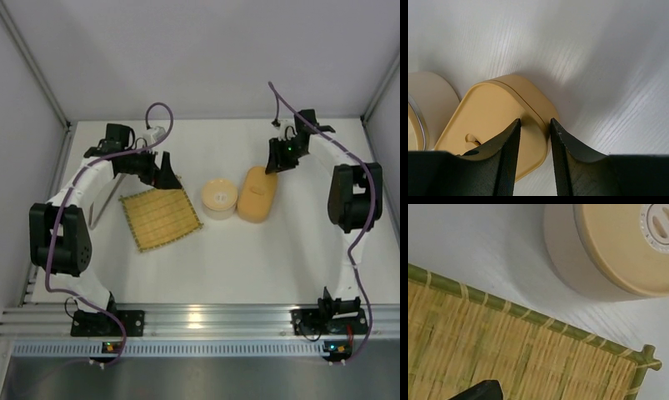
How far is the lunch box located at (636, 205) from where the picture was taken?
25.0 centimeters.
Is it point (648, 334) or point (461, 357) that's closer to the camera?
Point (461, 357).
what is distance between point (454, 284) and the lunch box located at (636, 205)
13.0 centimeters.
